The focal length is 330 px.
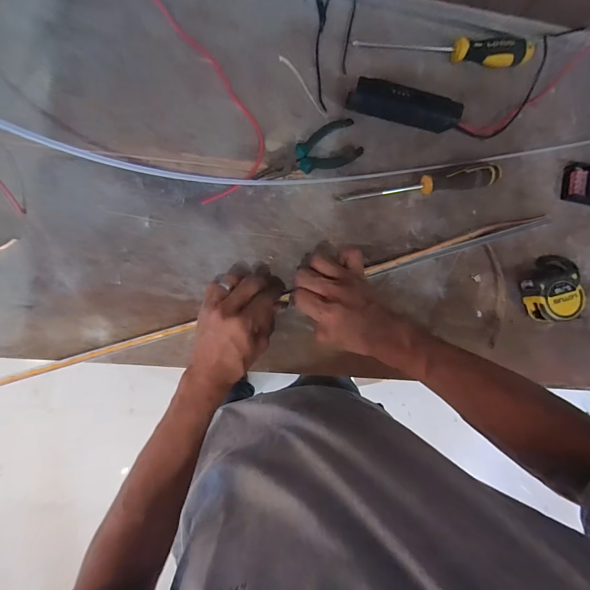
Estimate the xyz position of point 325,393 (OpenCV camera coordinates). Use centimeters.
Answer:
(4.8, 15.5, 52.0)

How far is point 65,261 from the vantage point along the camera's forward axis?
390 mm

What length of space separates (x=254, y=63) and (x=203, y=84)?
0.075m

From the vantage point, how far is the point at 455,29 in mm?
483

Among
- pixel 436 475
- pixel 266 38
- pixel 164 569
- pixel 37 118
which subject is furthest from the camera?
pixel 266 38

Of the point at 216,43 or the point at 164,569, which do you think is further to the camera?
the point at 216,43

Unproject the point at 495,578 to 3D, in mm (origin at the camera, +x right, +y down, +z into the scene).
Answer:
(114, 162, 194)

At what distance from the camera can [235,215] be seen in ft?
1.395

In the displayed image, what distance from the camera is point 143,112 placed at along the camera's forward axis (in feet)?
1.341

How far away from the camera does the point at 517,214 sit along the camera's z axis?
487 millimetres

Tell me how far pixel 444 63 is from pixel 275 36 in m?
0.244

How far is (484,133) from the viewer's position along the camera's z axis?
1.543 ft

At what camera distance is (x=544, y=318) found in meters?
0.463

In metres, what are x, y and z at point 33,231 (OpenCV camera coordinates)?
(-0.317, -0.076, 0.384)

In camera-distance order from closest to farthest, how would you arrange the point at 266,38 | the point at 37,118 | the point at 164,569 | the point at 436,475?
the point at 436,475 → the point at 164,569 → the point at 37,118 → the point at 266,38

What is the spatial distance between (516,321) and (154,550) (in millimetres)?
525

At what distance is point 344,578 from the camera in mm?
204

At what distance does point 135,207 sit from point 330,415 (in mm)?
364

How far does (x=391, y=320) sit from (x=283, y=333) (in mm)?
134

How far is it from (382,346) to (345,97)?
1.097 feet

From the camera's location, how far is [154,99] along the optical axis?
41.0 cm

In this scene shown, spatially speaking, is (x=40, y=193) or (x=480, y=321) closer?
(x=40, y=193)

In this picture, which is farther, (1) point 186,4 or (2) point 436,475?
(1) point 186,4
